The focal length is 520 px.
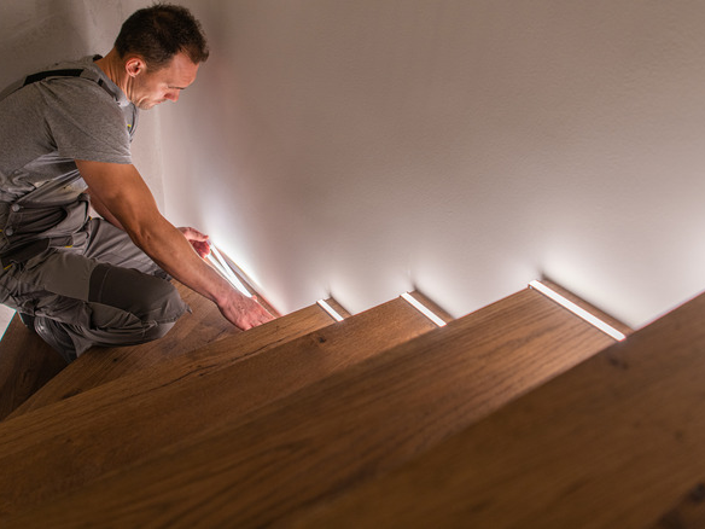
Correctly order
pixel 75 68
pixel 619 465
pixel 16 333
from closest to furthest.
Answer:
pixel 619 465 < pixel 75 68 < pixel 16 333

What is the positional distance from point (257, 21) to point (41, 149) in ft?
2.69

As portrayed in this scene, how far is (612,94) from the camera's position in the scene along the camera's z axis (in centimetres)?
87

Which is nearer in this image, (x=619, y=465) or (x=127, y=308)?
(x=619, y=465)

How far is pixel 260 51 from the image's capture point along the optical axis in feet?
5.61

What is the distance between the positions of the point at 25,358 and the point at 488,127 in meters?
2.06

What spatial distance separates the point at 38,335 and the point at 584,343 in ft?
7.23

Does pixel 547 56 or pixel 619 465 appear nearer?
pixel 619 465

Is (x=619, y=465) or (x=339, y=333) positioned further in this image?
(x=339, y=333)

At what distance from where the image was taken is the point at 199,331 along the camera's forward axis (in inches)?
82.8

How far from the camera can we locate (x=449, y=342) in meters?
1.00

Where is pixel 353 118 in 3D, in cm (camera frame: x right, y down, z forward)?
(0, -40, 144)

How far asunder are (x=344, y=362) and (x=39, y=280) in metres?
1.24

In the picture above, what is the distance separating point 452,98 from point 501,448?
84cm

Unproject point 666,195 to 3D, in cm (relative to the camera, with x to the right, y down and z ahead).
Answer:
(52, -12, 86)

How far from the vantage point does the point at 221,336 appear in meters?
2.09

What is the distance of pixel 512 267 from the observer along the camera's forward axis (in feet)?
3.91

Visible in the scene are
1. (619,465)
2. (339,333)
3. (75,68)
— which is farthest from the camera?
(75,68)

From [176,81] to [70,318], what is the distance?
3.07 ft

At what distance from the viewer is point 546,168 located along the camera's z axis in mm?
1021

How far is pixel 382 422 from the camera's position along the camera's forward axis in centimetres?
68

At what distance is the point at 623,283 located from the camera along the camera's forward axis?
1.00 metres

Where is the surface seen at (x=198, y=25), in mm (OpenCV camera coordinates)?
(-534, -829, 1831)
